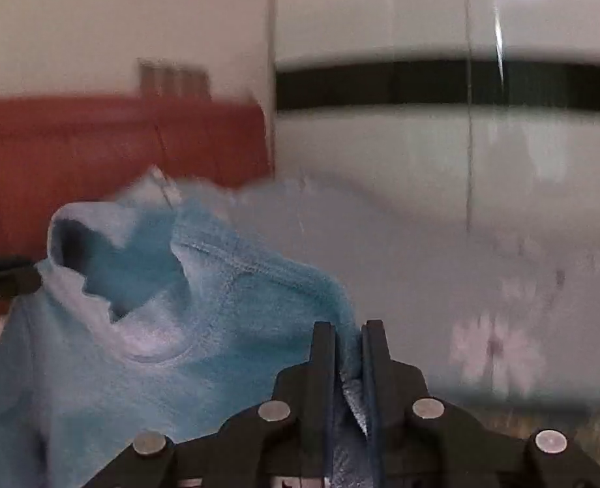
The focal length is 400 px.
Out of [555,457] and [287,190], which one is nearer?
[555,457]

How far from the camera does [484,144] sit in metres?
1.626

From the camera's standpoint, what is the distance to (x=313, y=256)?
125.3cm

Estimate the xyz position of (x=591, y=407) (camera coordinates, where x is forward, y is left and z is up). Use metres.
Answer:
(0.493, -0.473, -0.282)

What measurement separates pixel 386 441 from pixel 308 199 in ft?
4.803

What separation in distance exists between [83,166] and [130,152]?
0.645 ft

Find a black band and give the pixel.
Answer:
[475,87]

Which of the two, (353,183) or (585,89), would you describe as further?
(353,183)

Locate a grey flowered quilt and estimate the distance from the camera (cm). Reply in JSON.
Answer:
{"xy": [572, 303], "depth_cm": 78.6}

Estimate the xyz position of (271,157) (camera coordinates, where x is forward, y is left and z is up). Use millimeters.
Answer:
(2143, 158, 467)

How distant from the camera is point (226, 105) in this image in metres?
1.692

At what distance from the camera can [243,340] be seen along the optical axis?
0.478 ft

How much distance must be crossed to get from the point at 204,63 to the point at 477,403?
170.7 cm

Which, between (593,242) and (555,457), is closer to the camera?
(555,457)

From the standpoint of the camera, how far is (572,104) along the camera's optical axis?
1372 mm

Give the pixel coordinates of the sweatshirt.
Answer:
[135, 368]

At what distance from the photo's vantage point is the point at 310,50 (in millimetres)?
1937

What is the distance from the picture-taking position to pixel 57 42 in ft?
3.458

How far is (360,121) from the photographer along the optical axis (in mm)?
1892

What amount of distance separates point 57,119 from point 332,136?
1.343 metres
